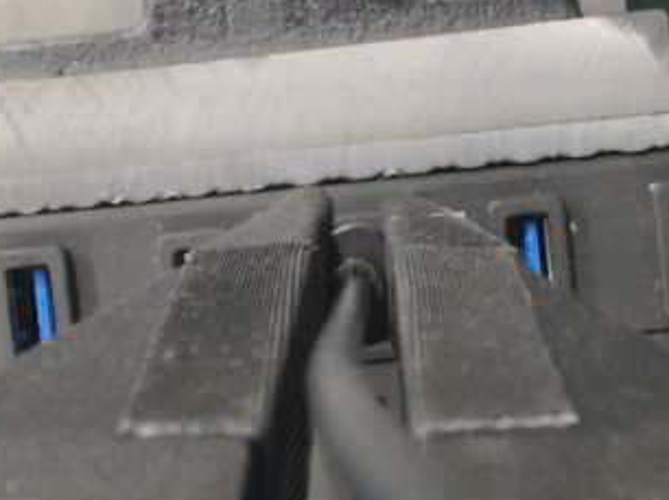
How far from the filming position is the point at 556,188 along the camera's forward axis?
0.181 meters

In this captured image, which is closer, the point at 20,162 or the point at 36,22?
the point at 20,162

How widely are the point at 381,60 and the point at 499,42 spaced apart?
0.050 feet

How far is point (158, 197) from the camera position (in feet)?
0.606

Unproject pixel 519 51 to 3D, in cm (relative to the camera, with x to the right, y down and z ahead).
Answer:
(2.4, -2.6, 18.1)

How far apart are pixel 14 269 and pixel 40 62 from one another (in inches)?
1.09

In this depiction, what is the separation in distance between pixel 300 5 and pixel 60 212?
41mm

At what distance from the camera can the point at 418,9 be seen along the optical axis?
0.611ft

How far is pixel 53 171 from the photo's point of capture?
184mm

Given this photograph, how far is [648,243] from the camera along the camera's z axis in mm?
181

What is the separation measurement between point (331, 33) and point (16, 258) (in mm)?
50

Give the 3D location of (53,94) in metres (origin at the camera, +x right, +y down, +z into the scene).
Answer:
(-0.036, -0.020, 0.183)

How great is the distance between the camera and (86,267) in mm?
184

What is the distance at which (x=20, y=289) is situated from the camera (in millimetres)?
185

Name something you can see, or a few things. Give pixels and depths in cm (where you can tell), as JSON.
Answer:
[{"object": "plug", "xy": [353, 274]}, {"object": "vise", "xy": [285, 114], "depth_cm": 18.2}]

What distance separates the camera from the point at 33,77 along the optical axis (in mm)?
187

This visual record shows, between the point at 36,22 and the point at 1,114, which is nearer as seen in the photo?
the point at 1,114
